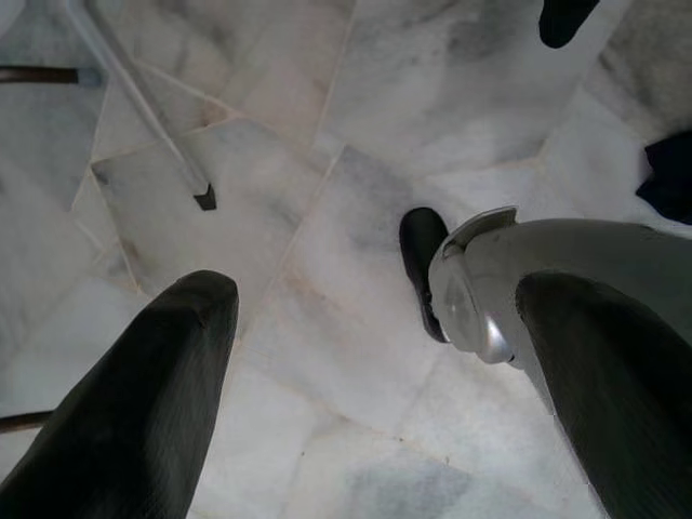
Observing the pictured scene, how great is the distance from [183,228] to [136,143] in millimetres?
135

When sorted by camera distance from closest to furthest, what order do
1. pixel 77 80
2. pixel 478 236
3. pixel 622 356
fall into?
pixel 622 356 < pixel 478 236 < pixel 77 80

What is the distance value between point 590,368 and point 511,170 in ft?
1.886

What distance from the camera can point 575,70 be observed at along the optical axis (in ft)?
1.926

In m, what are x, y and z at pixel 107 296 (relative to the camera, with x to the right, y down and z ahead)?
(-0.361, 0.057, 0.655)

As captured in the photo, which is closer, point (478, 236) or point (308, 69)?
point (478, 236)

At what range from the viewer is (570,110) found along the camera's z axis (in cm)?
59.3

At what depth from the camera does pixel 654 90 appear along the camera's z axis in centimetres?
58.8

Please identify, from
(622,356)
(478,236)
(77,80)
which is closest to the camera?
(622,356)

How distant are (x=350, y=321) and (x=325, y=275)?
2.98 inches

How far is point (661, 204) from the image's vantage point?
1.961 feet

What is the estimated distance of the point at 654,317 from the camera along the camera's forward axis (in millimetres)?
72

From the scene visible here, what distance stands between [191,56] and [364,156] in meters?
0.273

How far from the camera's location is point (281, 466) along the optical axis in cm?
67.0

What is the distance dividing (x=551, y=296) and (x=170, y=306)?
0.074m

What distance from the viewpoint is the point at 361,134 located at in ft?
1.982

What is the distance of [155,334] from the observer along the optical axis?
67 mm

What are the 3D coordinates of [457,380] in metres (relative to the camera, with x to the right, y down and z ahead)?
(0.153, 0.175, 0.638)

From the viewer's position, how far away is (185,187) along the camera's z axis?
24.56 inches

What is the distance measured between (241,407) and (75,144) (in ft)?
1.474

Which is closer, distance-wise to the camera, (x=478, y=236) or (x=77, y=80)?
(x=478, y=236)

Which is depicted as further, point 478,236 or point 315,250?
point 315,250

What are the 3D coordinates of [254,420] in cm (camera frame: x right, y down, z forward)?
(-14.4, 24.2, 66.4)
